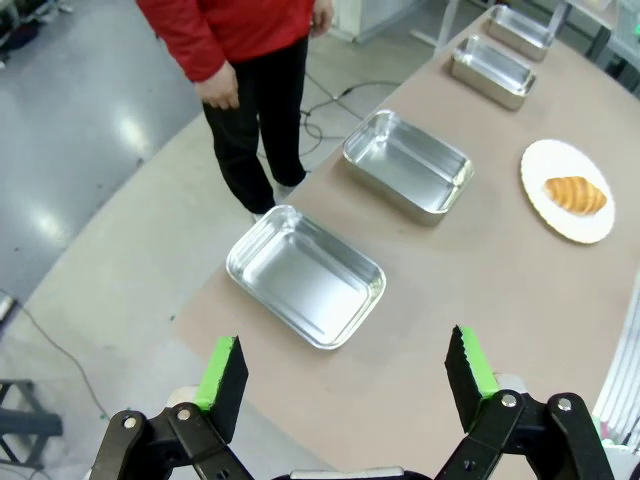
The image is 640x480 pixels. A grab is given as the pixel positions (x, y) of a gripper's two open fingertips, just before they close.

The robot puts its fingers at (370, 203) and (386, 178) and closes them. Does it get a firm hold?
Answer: Yes

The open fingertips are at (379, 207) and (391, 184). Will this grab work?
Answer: Yes

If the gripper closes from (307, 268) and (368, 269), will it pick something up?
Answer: No

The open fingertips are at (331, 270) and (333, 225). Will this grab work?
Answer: Yes

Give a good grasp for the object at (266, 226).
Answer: [[361, 295], [383, 310]]

